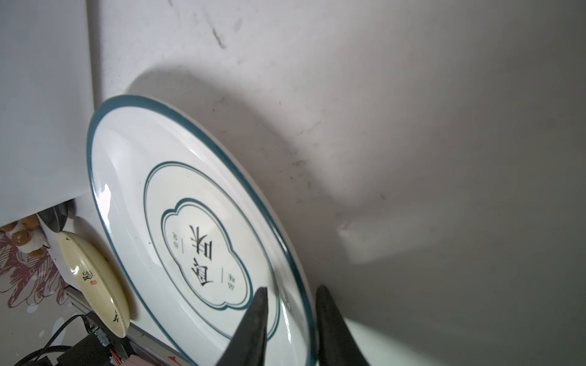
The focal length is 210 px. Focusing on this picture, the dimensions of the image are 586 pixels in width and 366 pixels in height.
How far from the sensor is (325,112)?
2.64 inches

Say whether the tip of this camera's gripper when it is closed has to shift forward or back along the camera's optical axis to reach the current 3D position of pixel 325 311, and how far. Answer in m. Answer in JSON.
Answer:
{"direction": "back", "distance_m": 0.017}

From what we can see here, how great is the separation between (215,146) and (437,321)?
99 mm

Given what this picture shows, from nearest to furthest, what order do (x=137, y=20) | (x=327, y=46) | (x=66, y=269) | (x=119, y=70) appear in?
1. (x=327, y=46)
2. (x=137, y=20)
3. (x=119, y=70)
4. (x=66, y=269)

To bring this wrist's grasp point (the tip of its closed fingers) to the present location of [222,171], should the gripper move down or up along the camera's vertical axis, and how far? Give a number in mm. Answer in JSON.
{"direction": "up", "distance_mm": 53}

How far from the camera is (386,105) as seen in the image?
0.192ft

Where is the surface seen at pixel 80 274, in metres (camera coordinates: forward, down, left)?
(0.306, 0.132, 0.315)

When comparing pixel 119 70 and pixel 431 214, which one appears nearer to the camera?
pixel 431 214

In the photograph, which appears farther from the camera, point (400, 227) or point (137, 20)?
point (137, 20)

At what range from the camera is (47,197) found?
0.15 metres

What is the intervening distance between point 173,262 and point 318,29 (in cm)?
15.5

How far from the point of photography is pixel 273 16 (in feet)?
0.21

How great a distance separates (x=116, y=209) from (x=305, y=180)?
15.2 centimetres

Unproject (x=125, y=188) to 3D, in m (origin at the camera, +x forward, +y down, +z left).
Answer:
(0.135, 0.005, 0.109)

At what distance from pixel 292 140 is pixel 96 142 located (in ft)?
0.41

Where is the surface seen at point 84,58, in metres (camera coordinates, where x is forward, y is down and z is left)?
(0.116, -0.064, 0.117)

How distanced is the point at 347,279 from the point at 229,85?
3.47 inches

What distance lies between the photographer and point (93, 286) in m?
0.31

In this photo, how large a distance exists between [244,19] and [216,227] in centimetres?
8.5

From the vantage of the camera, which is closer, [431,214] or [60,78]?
[431,214]

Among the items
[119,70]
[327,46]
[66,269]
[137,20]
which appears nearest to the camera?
[327,46]

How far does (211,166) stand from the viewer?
82mm

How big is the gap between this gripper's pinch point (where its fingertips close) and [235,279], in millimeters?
33

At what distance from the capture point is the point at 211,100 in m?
0.09

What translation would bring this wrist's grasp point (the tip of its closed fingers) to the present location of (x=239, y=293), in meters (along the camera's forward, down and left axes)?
(0.018, 0.008, 0.028)

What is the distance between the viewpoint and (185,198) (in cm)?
10.9

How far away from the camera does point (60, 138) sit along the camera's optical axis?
12.5 centimetres
